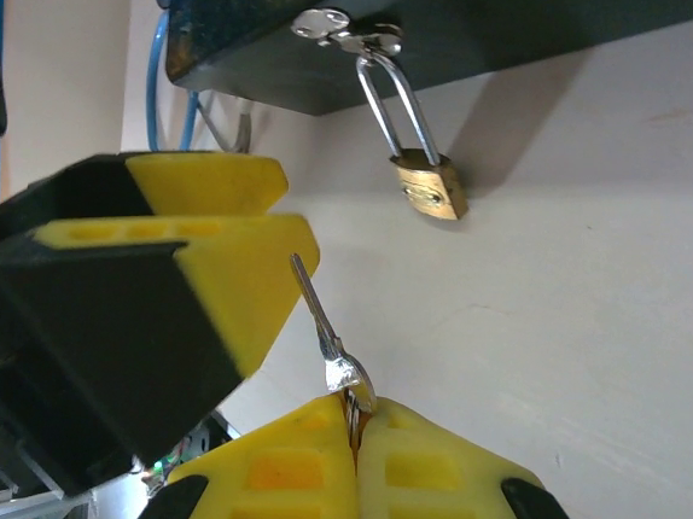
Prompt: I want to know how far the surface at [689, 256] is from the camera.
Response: 13.5 cm

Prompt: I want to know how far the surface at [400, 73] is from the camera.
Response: 15.7 cm

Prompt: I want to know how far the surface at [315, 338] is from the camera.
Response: 27.6 cm

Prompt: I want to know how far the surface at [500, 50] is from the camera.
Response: 16.3 cm

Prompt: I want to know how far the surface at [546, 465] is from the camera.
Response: 16.8 cm

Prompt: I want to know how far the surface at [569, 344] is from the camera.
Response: 16.3 cm

